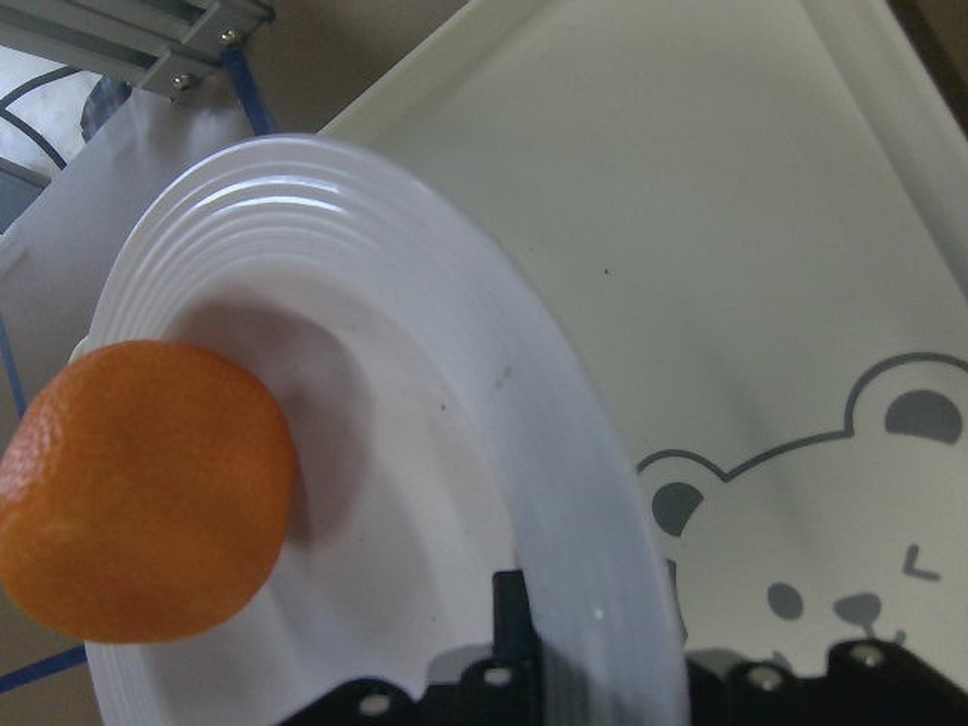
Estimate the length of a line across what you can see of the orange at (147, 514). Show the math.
True size ≈ 8.2 cm
Opposite edges: (147, 341), (147, 640)
Apparent size = 640 − 341 = 299 px
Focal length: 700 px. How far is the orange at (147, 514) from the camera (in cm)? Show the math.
Depth = focal length × true size / apparent size = 700 × 8.2 / 299 = 19.2 cm
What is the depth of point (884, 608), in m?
0.187
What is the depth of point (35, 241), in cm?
38.5
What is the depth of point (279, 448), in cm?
21.0
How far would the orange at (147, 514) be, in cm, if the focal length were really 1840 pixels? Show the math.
Depth = focal length × true size / apparent size = 1840 × 8.2 / 299 = 50.5 cm
